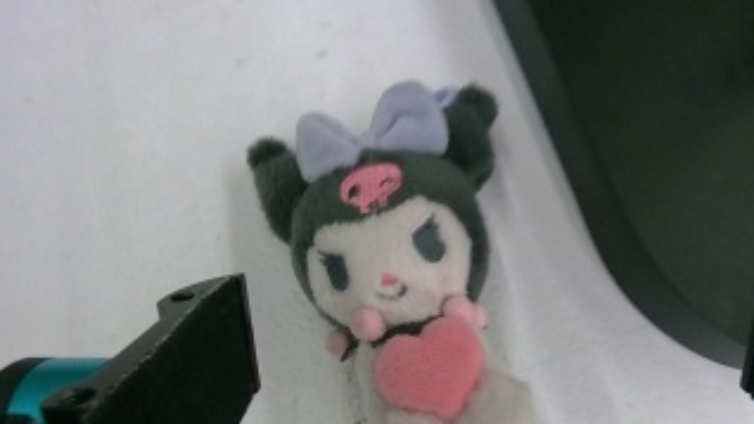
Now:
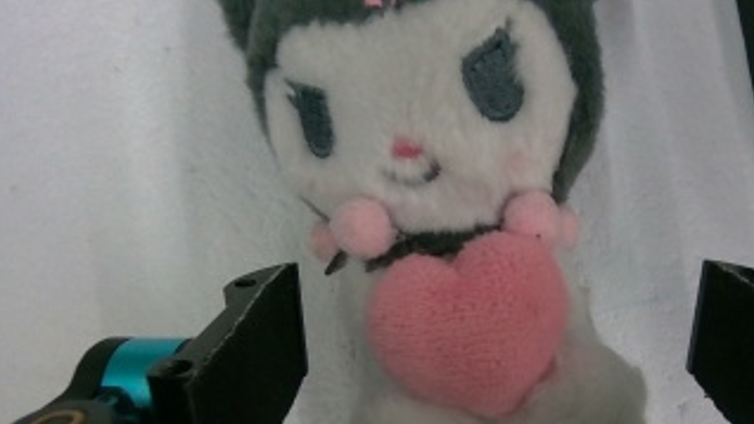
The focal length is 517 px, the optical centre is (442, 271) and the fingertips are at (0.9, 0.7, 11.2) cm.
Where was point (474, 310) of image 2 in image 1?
[433, 355]
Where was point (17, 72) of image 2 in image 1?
[117, 261]
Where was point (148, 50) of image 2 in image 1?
[205, 239]
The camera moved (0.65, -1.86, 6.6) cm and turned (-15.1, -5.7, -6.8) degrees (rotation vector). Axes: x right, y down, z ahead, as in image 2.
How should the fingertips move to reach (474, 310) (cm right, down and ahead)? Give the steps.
Same point in image 1: (433, 355)
Lens distortion: small
With the camera's turn undone = (433, 355) rotated by (15.1, 5.7, 6.8) degrees = (483, 220)
Shift in y = 220 - 310 = -90 px
Pixels from centre = 220 - 271 = -51 px
Depth = (focal length * move down - pixels from centre * move ahead) / shift = (517 * (-1.86) - (-51) * 6.6) / (-90) = (-961.62 - (-336.6)) / (-90) = -625.02 / (-90) = 6.9 cm
Right of the camera = (x - centre x) * depth / focal length = (474 - 442) * 6.9 / 517 = 0.4 cm
Down from the camera = (y - centre y) * depth / focal length = (310 - 271) * 6.9 / 517 = 0.5 cm
From the fingertips = (right, down, depth) - fingertips = (0.4, 0.5, 6.9) - (0.9, 0.7, 11.2) = (-0.5, -0.2, -4.3) cm
Between the fingers? maybe
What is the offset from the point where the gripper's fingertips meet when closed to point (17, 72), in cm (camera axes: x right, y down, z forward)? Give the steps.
Same point in image 1: (117, 261)
Lens distortion: small
With the camera's turn undone = (117, 261) rotated by (15.1, 5.7, 6.8) degrees = (182, 89)
Shift in x = 182 - 17 = 165 px
Pixels from centre = 182 - 442 = -260 px
Depth = (focal length * move right - pixels from centre * move ahead) / shift = (517 * 0.65 - (-260) * 6.6) / 165 = (336.05 - (-1716)) / 165 = 2052.05 / 165 = 12.4 cm
Right of the camera: about -10.3 cm
Down from the camera: about -4.9 cm
From the fingertips = (right, down, depth) - fingertips = (-10.3, -4.9, 12.4) - (0.9, 0.7, 11.2) = (-11.2, -5.6, 1.2) cm
Between the fingers? no
